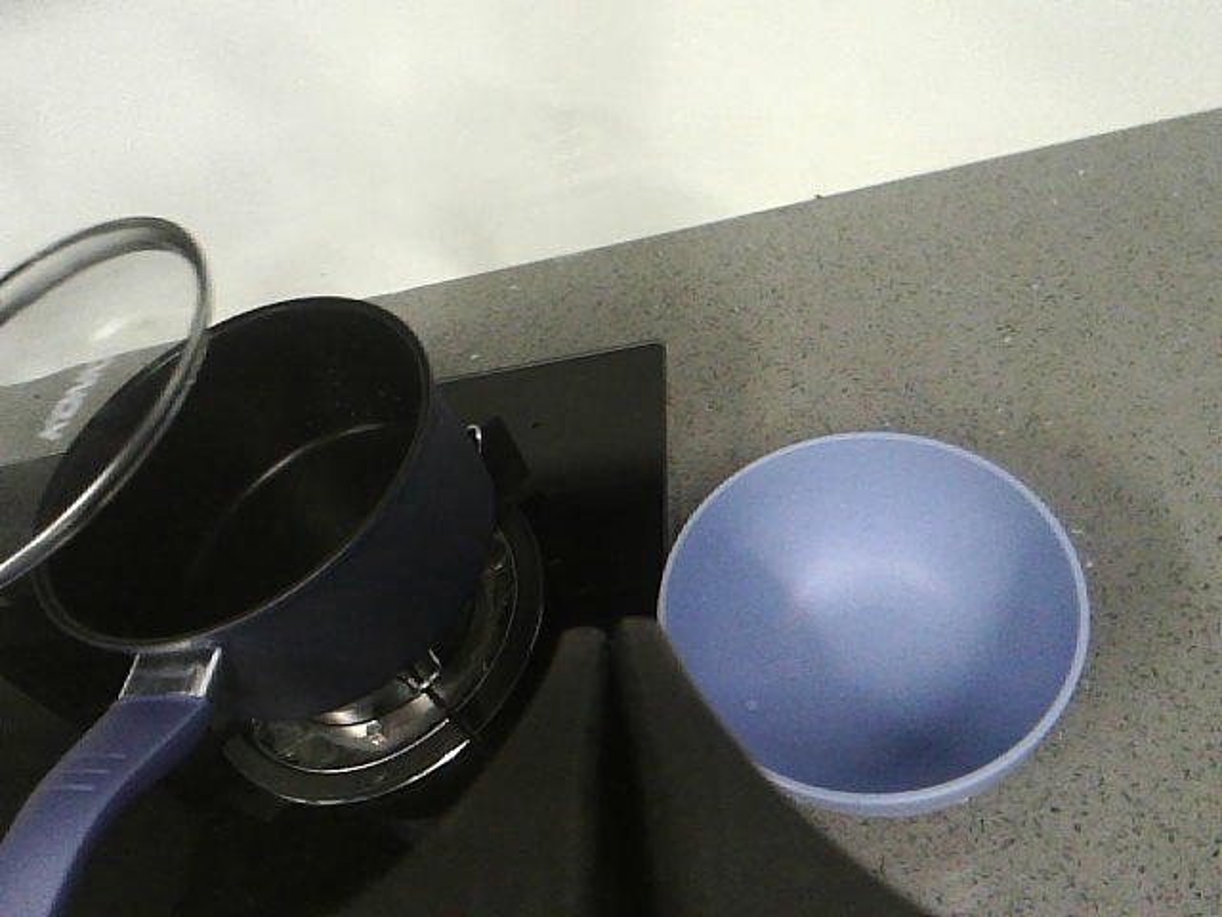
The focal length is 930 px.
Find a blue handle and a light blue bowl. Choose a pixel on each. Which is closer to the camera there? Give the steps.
Blue handle: pixel (146, 734), depth ≈ 30.4 cm
Light blue bowl: pixel (875, 610), depth ≈ 40.2 cm
Depths: 30.4 < 40.2
Closer: blue handle
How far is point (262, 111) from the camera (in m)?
0.554
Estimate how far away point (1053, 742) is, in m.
0.359
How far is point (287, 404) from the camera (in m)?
0.448
